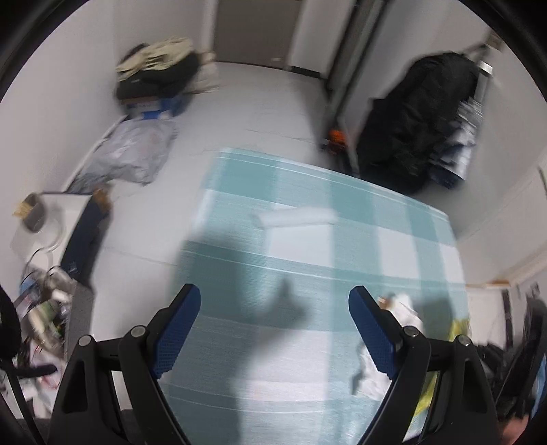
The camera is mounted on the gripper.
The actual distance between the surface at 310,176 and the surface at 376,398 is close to 0.292 m.
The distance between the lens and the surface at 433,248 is 0.271 m.
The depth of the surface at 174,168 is 0.775 m.
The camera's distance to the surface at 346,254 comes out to 0.234 m.
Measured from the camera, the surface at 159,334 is 0.066 m away.
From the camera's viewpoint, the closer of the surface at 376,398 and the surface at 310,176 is the surface at 376,398.
